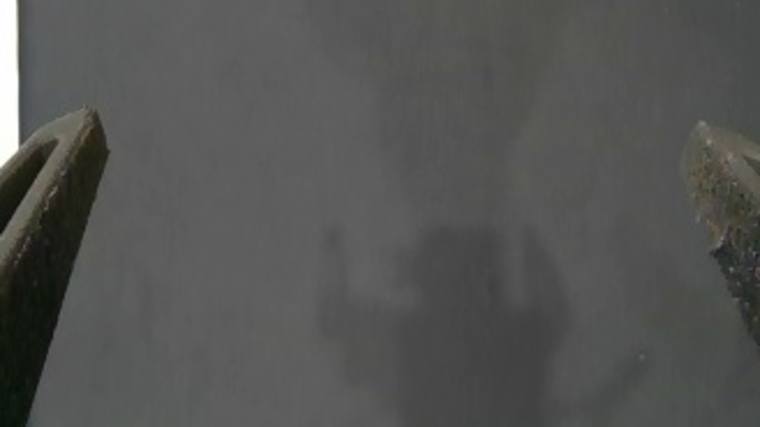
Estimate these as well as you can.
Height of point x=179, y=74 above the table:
0.0 centimetres
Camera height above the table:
43.1 centimetres
